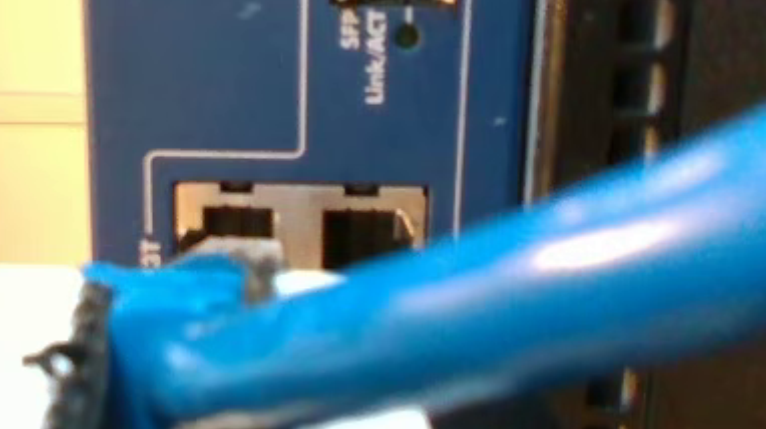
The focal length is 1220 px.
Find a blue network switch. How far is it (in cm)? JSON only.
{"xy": [257, 89], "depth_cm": 12.5}
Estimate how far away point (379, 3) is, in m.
0.120
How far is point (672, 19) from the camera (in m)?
0.110
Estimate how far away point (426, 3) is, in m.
0.120
